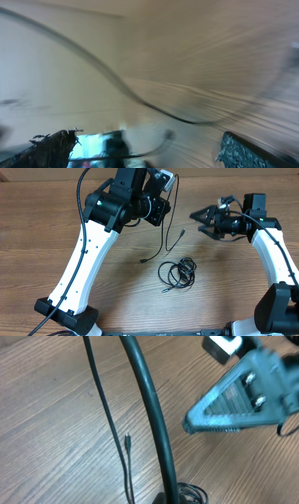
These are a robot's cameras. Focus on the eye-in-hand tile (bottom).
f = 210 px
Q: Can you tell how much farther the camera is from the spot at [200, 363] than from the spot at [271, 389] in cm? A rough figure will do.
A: That's about 40 centimetres.
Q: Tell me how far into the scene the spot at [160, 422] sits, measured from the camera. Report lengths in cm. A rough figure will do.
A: Somewhere near 7 centimetres.
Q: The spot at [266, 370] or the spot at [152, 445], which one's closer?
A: The nearer one is the spot at [266, 370].
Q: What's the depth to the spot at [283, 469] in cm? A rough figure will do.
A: The depth is 50 centimetres.
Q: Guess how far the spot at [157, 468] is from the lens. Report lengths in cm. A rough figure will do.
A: I'd say 44 centimetres.
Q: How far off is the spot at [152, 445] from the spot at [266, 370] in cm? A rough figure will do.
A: About 32 centimetres apart.
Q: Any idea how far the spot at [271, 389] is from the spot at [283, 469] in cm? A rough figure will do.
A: Straight line: 44 centimetres.
